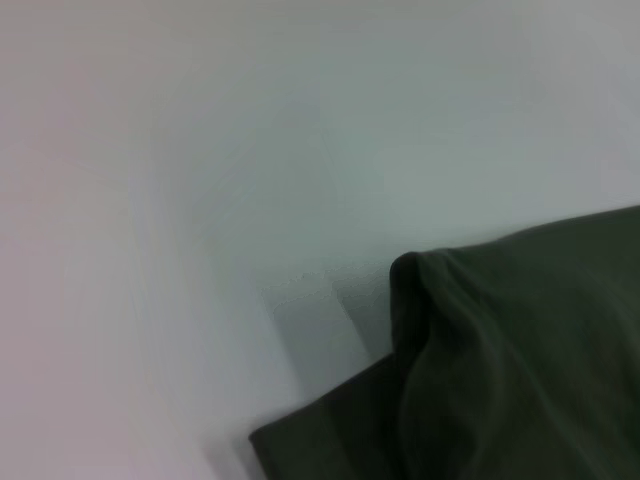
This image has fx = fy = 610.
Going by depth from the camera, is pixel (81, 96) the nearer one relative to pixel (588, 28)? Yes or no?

yes

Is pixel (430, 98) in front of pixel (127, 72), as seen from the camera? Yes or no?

no

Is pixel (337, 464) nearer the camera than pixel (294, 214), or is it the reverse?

pixel (337, 464)

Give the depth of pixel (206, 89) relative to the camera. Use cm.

32 cm

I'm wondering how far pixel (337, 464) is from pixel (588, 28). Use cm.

45 cm

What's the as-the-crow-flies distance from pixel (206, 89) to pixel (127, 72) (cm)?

4 cm

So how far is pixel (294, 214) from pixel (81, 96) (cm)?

11 cm

